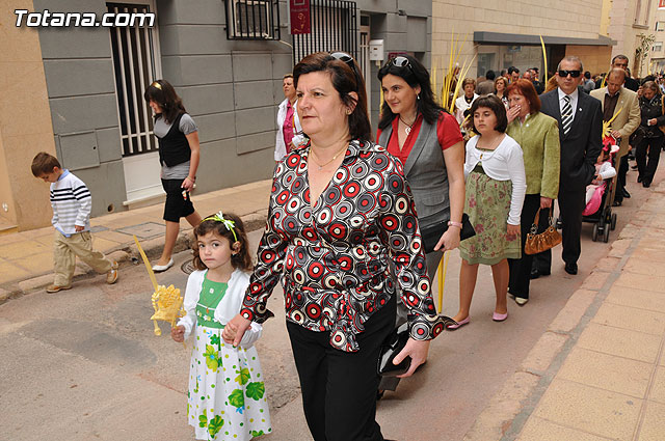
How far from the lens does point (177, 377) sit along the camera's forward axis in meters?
4.00

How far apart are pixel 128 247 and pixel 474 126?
4077 mm

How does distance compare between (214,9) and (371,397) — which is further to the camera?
(214,9)

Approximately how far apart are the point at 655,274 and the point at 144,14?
7.18 metres

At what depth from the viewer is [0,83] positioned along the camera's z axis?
666 centimetres

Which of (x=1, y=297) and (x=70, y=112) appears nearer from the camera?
(x=1, y=297)

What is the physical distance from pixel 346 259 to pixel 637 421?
2.13m

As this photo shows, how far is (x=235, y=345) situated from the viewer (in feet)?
8.10

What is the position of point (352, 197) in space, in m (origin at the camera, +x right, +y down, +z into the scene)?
(0.08, -0.09, 2.19)

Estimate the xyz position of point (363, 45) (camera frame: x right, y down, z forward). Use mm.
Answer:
(698, -3998, 13414)

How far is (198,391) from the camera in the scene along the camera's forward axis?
3.11 m

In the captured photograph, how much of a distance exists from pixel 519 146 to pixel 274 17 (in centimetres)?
687

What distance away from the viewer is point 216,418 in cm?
312

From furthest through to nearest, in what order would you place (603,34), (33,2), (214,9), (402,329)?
(603,34) → (214,9) → (33,2) → (402,329)

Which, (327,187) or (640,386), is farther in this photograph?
(640,386)

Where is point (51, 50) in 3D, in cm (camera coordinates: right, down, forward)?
(-337, -204, 705)

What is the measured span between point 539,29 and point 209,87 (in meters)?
17.2

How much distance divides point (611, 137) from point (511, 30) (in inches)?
546

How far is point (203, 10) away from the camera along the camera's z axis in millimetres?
8781

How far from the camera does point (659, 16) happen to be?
43.6m

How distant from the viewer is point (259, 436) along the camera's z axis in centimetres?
333

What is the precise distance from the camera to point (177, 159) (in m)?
6.03

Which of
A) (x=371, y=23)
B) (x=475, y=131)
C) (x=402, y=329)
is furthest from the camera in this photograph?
(x=371, y=23)
